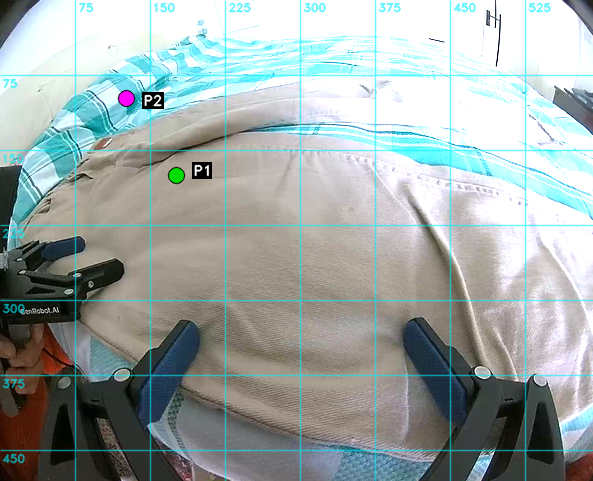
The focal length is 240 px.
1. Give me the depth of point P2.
around 21.7 in
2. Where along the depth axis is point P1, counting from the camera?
around 8.7 in
